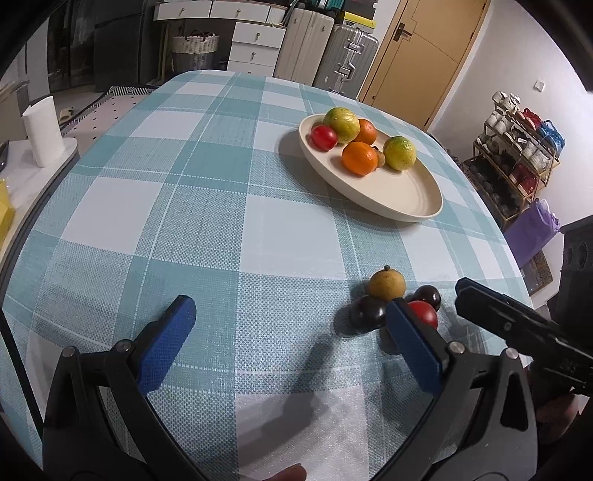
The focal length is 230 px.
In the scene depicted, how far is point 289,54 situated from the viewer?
1239 millimetres

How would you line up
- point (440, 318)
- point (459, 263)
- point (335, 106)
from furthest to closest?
point (335, 106) → point (459, 263) → point (440, 318)

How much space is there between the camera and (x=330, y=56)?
1.238 m

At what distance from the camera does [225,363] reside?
10.6 cm

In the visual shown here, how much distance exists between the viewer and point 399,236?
210mm

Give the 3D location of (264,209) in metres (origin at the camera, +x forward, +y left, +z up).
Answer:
(0.183, 0.021, 0.018)

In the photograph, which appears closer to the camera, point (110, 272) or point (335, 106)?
point (110, 272)

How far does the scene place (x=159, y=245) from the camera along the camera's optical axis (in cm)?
13.7

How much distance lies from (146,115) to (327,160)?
249mm

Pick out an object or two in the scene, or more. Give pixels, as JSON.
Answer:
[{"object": "shoe rack", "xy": [519, 159]}, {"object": "paper towel roll", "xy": [43, 135]}, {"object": "tomato", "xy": [424, 313]}]

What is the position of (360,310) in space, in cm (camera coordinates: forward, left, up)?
(12.9, -4.3, -4.8)

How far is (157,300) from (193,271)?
3.1cm

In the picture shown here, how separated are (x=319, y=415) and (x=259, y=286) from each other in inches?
3.56

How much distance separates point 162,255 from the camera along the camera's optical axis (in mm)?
134

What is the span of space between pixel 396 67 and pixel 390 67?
7.0cm

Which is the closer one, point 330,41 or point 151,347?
point 151,347

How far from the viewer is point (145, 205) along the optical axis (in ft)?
0.499

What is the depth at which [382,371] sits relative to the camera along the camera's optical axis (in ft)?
0.401
